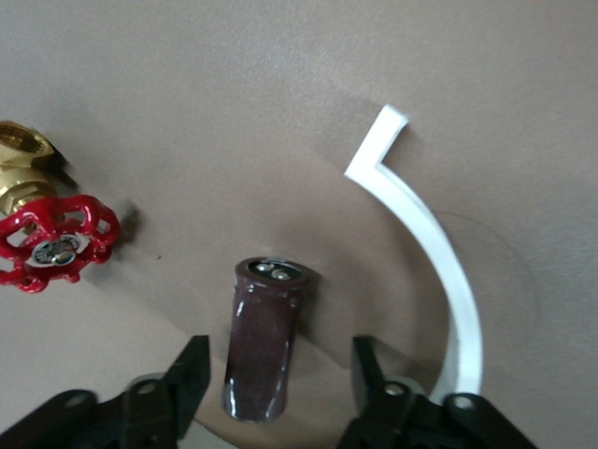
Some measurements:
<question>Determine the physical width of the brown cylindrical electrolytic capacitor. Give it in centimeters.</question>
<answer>2.5</answer>
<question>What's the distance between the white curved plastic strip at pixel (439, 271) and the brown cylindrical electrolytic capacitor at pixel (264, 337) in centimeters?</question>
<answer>6.8</answer>
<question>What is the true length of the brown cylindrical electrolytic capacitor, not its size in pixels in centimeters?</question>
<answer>6.5</answer>
